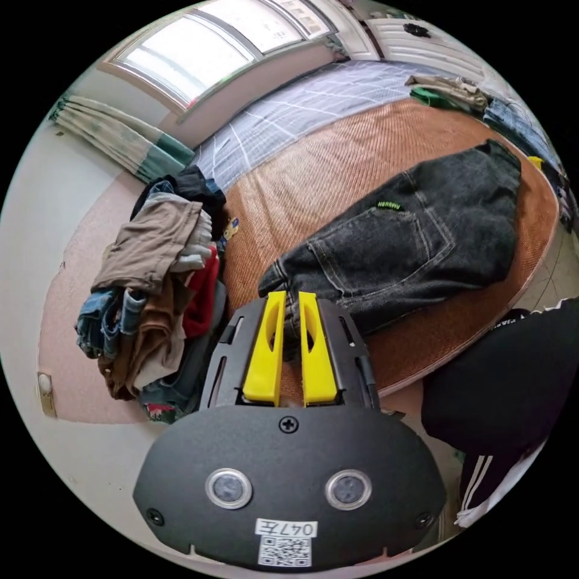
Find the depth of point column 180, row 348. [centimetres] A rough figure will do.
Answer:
47 cm
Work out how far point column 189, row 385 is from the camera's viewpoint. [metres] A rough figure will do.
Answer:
0.48 m
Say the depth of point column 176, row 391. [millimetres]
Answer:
438 mm
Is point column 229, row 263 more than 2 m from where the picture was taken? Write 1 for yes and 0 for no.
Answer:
0
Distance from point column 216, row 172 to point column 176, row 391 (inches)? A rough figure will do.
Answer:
76 in
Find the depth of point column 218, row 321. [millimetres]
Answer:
660 mm
